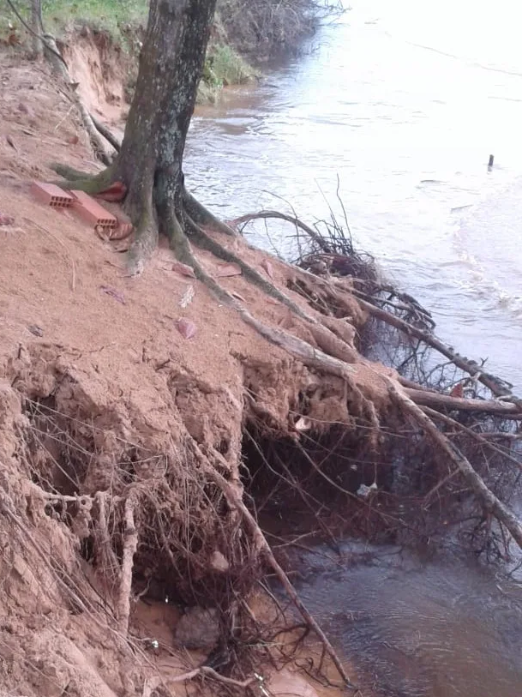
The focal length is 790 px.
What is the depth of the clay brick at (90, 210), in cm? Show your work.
Opposite edges: (69, 191), (116, 227)
Physical size ~ 37.7 cm
Size in pixels = sqrt((116 - 69)**2 + (227 - 191)**2) = 59 px
Distance = focal length * physical size / size in pixels = 790 * 37.7 / 59 = 504.8 cm
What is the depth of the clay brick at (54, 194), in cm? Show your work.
Opposite edges: (30, 187), (72, 203)
Physical size ~ 29.1 cm
Size in pixels = sqrt((72 - 30)**2 + (203 - 187)**2) = 45 px
Distance = focal length * physical size / size in pixels = 790 * 29.1 / 45 = 510.9 cm
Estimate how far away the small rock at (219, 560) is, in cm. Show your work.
Opposite edges: (219, 550), (219, 573)
Physical size ~ 10.8 cm
Size in pixels = 573 - 550 = 23 px
Distance = focal length * physical size / size in pixels = 790 * 10.8 / 23 = 371.0 cm
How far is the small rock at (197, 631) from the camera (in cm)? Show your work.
Opposite edges: (175, 629), (221, 629)
Physical size ~ 21.7 cm
Size in pixels = 221 - 175 = 46 px
Distance = focal length * physical size / size in pixels = 790 * 21.7 / 46 = 372.7 cm
